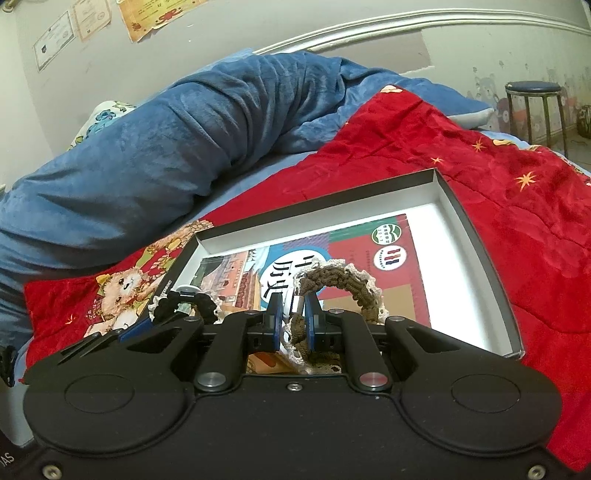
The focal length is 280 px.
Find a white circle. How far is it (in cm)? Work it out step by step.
Location: (390, 257)
Opposite edges: (373, 262), (407, 254)
Size in the image = √((407 - 373)² + (262 - 254)²) = 35 px
Physical size ≈ 3.1 cm
Depth = focal length × physical size / size in the image = 280 × 3.1 / 35 = 24.8 cm
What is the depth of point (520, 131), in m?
1.020
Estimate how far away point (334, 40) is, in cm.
89.6
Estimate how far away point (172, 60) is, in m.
0.889
